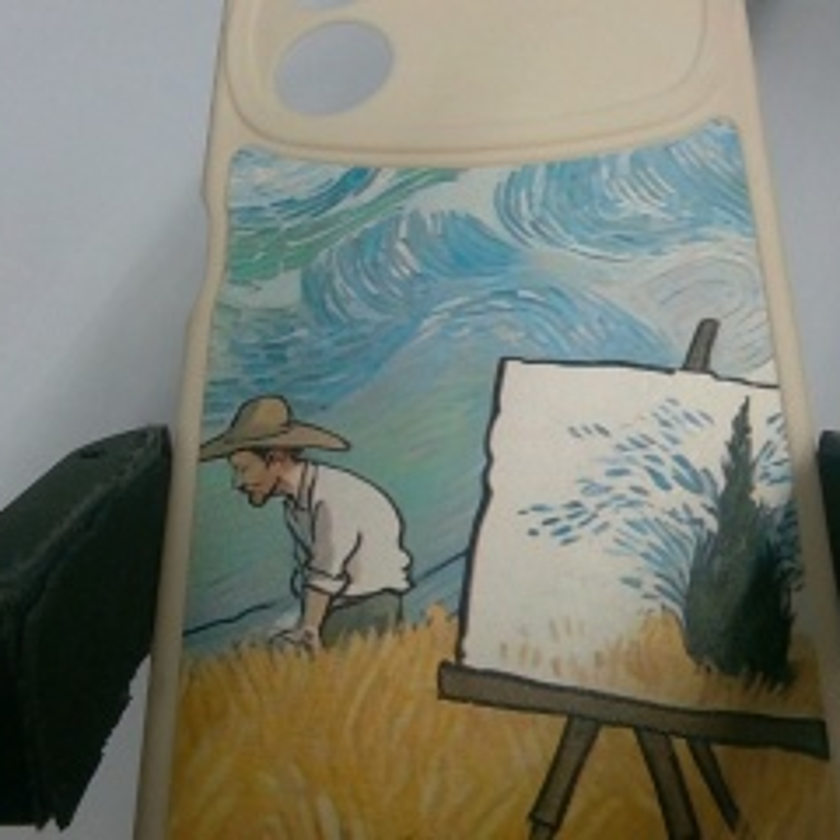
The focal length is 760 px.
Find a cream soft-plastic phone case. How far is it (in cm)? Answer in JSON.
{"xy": [498, 635], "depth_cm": 7.6}
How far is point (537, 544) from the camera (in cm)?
7.9
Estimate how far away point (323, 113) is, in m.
0.10
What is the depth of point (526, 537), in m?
0.08
